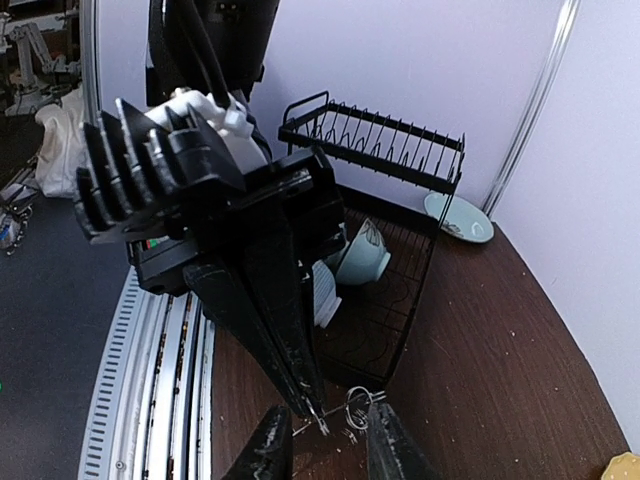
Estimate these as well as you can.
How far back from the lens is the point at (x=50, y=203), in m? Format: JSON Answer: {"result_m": 0.574}
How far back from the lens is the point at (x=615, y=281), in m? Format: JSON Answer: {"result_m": 0.488}
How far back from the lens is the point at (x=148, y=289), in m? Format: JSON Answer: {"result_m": 0.134}
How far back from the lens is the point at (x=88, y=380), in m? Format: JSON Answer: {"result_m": 0.345}
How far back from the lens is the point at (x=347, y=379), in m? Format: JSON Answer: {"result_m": 0.409}
